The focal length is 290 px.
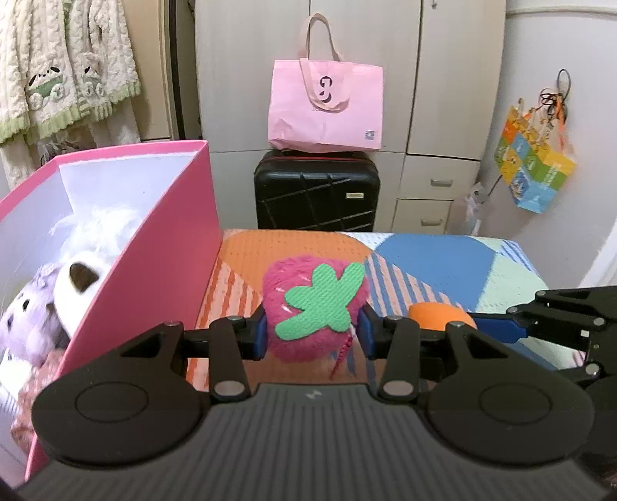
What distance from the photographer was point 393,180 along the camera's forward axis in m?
1.025

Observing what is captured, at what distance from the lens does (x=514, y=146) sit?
0.657 m

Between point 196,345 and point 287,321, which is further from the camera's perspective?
point 287,321

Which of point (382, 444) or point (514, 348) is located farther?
point (514, 348)

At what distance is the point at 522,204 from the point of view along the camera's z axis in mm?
633

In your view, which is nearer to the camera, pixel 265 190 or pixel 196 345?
pixel 196 345

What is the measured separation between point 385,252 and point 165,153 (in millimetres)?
237

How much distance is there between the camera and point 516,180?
645mm

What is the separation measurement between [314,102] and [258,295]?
2.132 ft

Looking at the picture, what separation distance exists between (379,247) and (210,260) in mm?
171

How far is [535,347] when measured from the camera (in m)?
0.188

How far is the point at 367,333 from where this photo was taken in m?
0.115

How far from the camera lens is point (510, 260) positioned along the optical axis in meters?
0.289

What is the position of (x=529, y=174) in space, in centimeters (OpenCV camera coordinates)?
(57.5, -16.7, 58.6)

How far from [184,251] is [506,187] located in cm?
105.1

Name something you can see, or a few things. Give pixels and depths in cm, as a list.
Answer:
- ball [436,316]: 15.8 cm
- pink box [177,247]: 17.5 cm
- colourful bag [535,165]: 55.6 cm
- pink plush strawberry [300,277]: 14.0 cm
- black suitcase [316,192]: 77.5 cm
- bed cover [443,262]: 28.3 cm

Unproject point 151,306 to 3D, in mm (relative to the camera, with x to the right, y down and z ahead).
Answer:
(-88, 38, 138)

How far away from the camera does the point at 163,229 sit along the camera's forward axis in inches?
6.02
